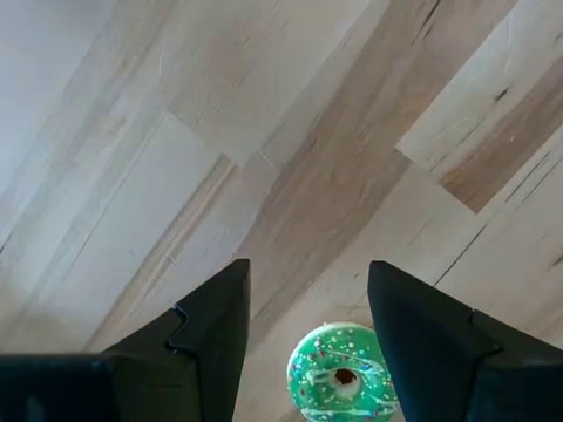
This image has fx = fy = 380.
**Question:** does pixel (258,81) sit closer to the lens than pixel (407,332) does
**Answer:** no

**Question:** What's the length of the vector from pixel (171,301) to pixel (381,295)? No need to be exact.
**Answer:** ~0.12 metres

**Question:** Which is closer: pixel (73,87), pixel (543,164)?
**Answer:** pixel (543,164)

**Question:** Which sits in front relative to the camera, pixel (61,245) or pixel (381,295)?
**Answer:** pixel (381,295)

**Question:** i need the depth for pixel (171,301)
No need to be exact.
**Answer:** ~0.18 metres

